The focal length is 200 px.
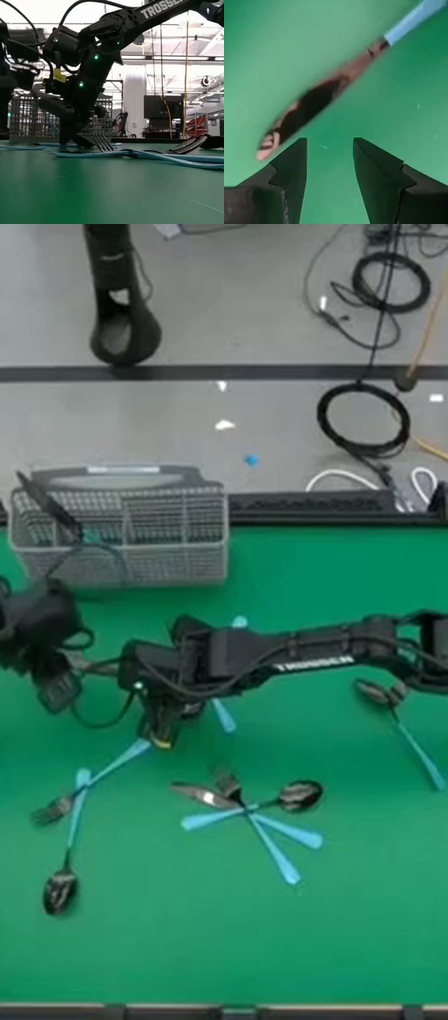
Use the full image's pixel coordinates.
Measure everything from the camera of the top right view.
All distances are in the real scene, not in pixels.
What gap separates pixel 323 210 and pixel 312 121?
0.069 m

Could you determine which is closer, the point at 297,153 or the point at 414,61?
the point at 297,153

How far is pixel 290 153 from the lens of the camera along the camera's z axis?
0.082m

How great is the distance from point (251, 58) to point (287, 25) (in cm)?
3.5

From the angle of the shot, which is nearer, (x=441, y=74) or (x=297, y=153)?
(x=297, y=153)

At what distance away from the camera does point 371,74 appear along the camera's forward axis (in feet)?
0.501

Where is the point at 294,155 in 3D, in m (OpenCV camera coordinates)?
(-0.017, 0.017, 0.080)

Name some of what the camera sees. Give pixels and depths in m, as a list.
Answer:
- utensil [319, 103]: 0.149 m

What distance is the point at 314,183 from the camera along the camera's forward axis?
0.151m

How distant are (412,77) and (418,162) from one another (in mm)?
64

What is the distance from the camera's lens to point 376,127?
155 mm

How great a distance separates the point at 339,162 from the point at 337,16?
10.8 centimetres

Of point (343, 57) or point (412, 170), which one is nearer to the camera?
point (412, 170)

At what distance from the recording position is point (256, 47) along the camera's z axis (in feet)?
0.463

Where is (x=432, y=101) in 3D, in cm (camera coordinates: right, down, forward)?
(7.2, -0.8, 15.9)

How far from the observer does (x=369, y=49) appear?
0.498ft

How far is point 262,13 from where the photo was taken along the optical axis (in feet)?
0.460

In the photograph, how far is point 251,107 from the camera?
0.142 metres
